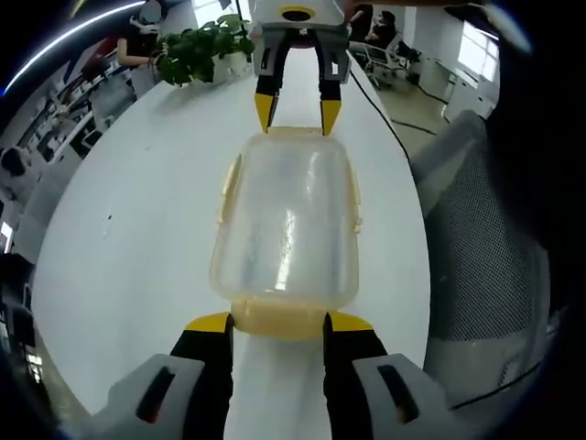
measured distance the yellow end latch at 277,316 to the white table at 128,211 (centimetres): 37
est. distance the spot at pixel 428,217 to the spot at pixel 304,162 (centimetres): 24
the spot at pixel 394,333 depth from viewpoint (centimetres): 18
the spot at pixel 411,97–the spot at pixel 155,335 distance (centimetres): 350
